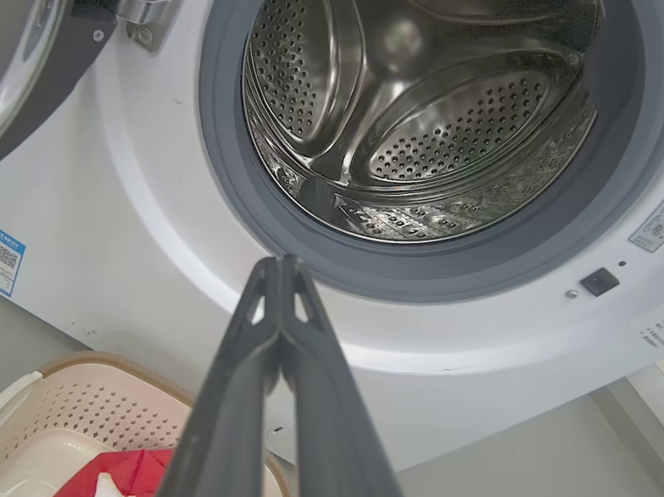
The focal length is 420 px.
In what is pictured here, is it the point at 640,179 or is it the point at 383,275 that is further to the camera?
the point at 383,275

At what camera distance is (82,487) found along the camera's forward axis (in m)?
0.40

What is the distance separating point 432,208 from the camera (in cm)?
73.6

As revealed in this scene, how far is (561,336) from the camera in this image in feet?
1.33

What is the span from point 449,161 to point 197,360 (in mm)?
519

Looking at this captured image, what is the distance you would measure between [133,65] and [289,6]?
0.39 m

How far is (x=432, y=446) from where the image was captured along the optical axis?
518 millimetres

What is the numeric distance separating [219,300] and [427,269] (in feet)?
0.69

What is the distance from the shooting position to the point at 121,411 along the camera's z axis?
44.0cm

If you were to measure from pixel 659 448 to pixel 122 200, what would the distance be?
1849 mm

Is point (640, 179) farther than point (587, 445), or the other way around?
point (587, 445)

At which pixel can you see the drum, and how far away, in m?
[426, 120], 0.699 m

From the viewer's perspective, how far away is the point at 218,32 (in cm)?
29.4

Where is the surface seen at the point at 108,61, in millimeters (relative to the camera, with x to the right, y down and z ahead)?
(-173, -146, 308)

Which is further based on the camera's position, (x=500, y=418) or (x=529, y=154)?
(x=529, y=154)

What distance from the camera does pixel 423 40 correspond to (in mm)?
625

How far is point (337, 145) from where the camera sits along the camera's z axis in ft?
2.41

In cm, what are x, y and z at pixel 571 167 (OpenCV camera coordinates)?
(20.2, -6.9, 37.4)
